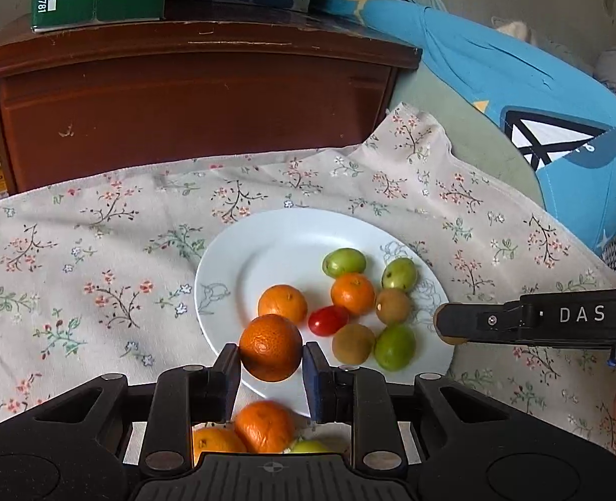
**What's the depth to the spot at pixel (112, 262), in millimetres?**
265 mm.

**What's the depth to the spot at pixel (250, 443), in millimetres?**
176 mm.

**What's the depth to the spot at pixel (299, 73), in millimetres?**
361 mm.

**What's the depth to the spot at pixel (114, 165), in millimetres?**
325 mm.

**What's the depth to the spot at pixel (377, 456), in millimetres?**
62 mm.

